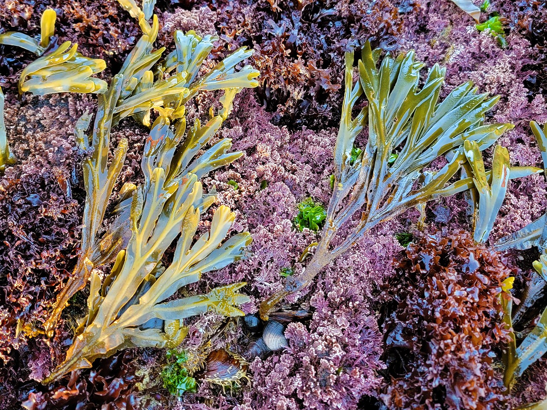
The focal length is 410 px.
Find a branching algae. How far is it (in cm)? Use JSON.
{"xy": [138, 105], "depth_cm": 24.0}
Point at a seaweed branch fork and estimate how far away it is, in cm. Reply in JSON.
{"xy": [399, 138], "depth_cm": 25.2}
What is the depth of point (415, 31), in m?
0.313
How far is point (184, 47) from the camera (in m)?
0.262
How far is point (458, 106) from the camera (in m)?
0.251
